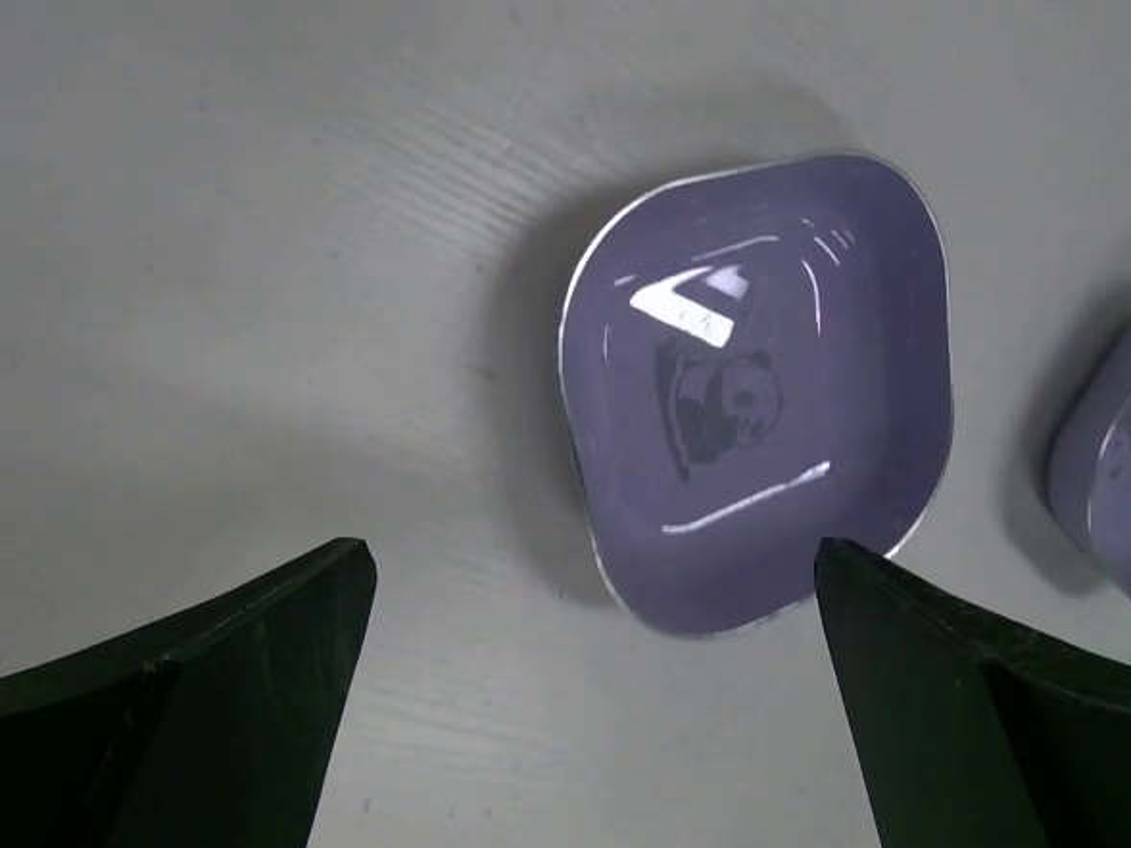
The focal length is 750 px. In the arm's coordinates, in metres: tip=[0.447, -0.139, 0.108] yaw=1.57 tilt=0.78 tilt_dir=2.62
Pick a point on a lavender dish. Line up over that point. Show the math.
Lavender dish: pixel (757, 363)
Where the gripper would land: (468, 461)
Gap right in the image ≈ 0.103 m
Gap up in the image ≈ 0.025 m
Image right, in the arm's axes = (cos(yaw), sin(yaw)) = (cos(1.57), sin(1.57)) = (0.001, 1.000)
Image up, in the arm's axes = (-sin(yaw), cos(yaw)) = (-1.000, 0.001)
Move = gap right × image right + gap up × image up = 0.103 × (0.001, 1.000) + 0.025 × (-1.000, 0.001) = (-0.025, 0.103) m
New position = tip + move = (0.447, -0.139) + (-0.025, 0.103) = (0.422, -0.036) m
Distance to move = √((-0.025)² + 0.103²) = 0.106 m
Lined up before the move (within 0.02 m)? 0.106 ≥ 0.02, so no
